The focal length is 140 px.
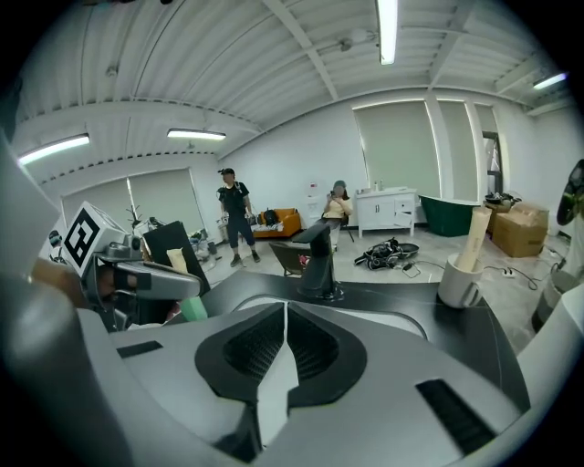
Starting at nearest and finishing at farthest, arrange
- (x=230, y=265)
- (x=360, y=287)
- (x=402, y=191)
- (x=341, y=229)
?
1. (x=360, y=287)
2. (x=402, y=191)
3. (x=230, y=265)
4. (x=341, y=229)

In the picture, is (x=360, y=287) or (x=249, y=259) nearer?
(x=360, y=287)

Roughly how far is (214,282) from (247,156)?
10.803 feet

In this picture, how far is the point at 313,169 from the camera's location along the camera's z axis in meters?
2.839

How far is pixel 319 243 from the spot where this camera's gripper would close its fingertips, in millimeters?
194

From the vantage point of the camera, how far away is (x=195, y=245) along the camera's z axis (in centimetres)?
291.2

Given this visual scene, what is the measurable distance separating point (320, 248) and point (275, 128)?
12.131 ft

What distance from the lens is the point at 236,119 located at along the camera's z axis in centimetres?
225.2

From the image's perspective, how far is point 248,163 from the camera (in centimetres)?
352.1

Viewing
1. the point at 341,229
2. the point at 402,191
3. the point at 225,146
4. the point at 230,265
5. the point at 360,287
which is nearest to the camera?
the point at 360,287

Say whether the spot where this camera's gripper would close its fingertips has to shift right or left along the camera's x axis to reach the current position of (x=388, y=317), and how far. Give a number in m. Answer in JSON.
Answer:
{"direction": "right", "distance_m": 0.213}

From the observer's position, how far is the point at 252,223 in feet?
13.273

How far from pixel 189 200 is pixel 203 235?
111.4 cm

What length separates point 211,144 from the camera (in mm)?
3122

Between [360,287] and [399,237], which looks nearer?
[360,287]

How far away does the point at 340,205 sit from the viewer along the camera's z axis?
199.8 centimetres

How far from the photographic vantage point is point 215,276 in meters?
2.195

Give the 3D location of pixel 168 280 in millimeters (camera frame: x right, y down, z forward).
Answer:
(-136, 51, 121)

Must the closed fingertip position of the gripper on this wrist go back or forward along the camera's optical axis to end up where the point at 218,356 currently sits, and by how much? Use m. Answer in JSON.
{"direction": "back", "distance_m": 0.052}

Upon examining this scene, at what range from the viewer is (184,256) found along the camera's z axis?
1.189 metres

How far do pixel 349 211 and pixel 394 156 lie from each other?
1619mm

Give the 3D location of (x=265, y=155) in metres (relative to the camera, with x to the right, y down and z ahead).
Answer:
(-0.603, -2.034, 3.216)

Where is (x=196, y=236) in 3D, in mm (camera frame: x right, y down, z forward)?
(-2381, 45, 3151)

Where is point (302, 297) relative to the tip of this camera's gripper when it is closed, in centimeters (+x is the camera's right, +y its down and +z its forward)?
(4.2, 11.8, 24.9)

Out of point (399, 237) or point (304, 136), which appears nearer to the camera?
point (399, 237)

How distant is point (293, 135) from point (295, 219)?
1966 mm

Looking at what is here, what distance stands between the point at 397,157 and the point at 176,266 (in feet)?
11.010
